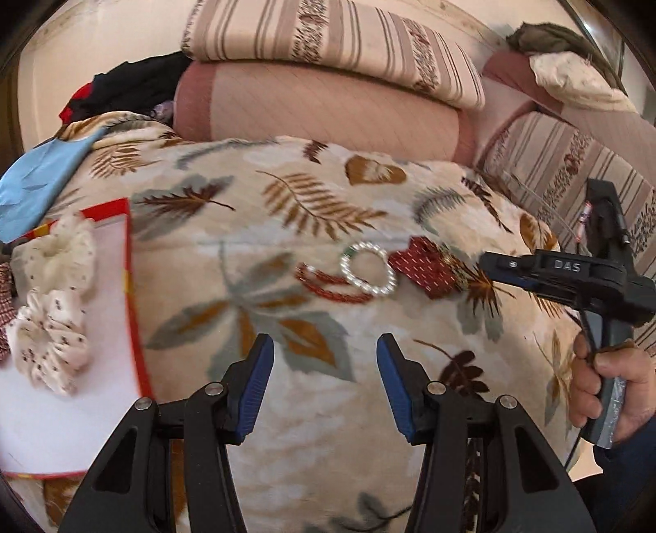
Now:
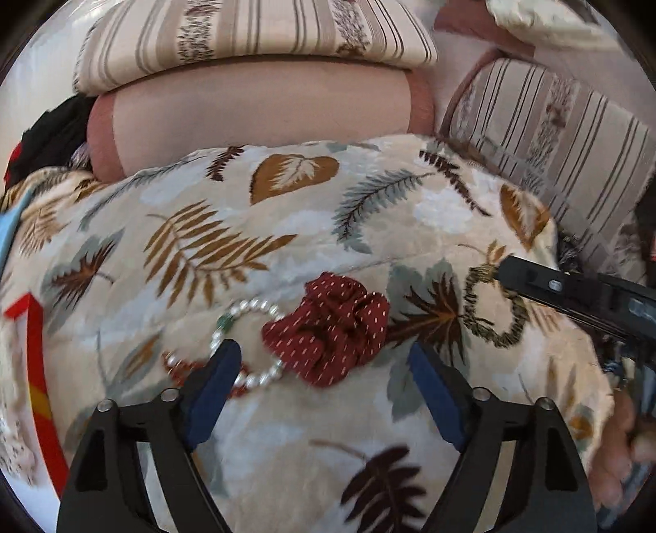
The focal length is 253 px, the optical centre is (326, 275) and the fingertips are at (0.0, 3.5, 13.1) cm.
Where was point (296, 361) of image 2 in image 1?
[418, 276]
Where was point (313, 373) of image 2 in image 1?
[430, 285]
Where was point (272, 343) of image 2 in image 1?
[397, 264]
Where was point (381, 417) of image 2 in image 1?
[456, 331]
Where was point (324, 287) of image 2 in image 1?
[424, 241]
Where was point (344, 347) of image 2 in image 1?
[444, 272]
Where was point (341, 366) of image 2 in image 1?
[445, 286]
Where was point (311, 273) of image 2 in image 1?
[403, 237]
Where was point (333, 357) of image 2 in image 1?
[440, 279]
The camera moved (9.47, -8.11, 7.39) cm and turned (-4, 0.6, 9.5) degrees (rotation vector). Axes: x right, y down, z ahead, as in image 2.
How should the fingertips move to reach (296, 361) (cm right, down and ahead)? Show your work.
Match in image 1: (418, 276)
Lens distortion: small
With the camera's turn undone = (418, 276) rotated by (4, -0.6, -9.5) degrees = (413, 243)
Parallax in y = 243 − 361 = -118 px
Pixels from centre = 243 − 275 = -32 px
Depth = (focal length × move down − pixels from centre × move ahead) ÷ parallax = (253 × (-8.11) − (-32) × 7.39) ÷ (-118) = (-2051.83 − (-236.48)) ÷ (-118) = -1815.35 ÷ (-118) = 15.4 cm
Right of the camera ≈ -1.9 cm
Down from the camera ≈ 5.4 cm
Offset = (right, down, depth) − fingertips = (-1.9, 5.4, 15.4) − (0.0, 3.5, 13.1) = (-1.9, 1.9, 2.3) cm
Between the fingers? no
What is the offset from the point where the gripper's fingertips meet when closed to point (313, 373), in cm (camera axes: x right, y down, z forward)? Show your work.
Match in image 1: (430, 285)
Lens distortion: small
With the camera's turn undone = (430, 285) rotated by (4, -0.6, -9.5) degrees = (426, 250)
Parallax in y = 250 − 373 = -123 px
Pixels from centre = 250 − 275 = -25 px
Depth = (focal length × move down − pixels from centre × move ahead) ÷ parallax = (253 × (-8.11) − (-25) × 7.39) ÷ (-123) = (-2051.83 − (-184.75)) ÷ (-123) = -1867.08 ÷ (-123) = 15.2 cm
Right of the camera ≈ -0.8 cm
Down from the camera ≈ 6.2 cm
Offset = (right, down, depth) − fingertips = (-0.8, 6.2, 15.2) − (0.0, 3.5, 13.1) = (-0.8, 2.7, 2.1) cm
Between the fingers? no
